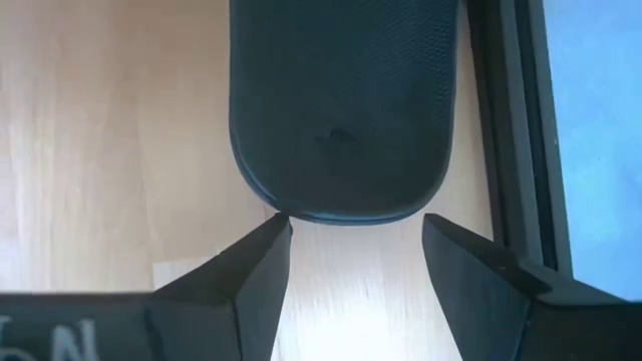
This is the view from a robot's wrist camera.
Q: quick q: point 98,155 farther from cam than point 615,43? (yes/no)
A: no
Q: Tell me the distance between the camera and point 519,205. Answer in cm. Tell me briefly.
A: 13.8 centimetres or so.
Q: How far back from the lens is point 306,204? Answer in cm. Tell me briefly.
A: Roughly 11.8 centimetres.
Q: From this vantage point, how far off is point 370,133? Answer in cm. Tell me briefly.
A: Depth: 12.3 centimetres.
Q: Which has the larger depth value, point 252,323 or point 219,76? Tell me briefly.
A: Probably point 219,76.
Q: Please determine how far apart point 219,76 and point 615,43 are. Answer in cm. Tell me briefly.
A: Looks like 19.2 centimetres.
